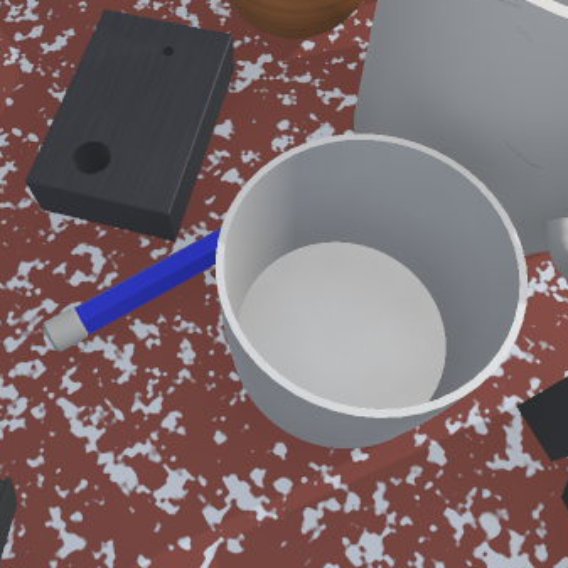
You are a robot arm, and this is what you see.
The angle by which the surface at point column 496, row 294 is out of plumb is 1°.
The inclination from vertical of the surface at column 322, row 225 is 3°.
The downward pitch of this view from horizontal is 68°.
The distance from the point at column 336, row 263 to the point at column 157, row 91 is 8.2 centimetres.
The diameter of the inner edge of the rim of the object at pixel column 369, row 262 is 6.7 centimetres.
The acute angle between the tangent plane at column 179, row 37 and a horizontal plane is 0°.
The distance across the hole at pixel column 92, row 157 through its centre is 1.2 centimetres.
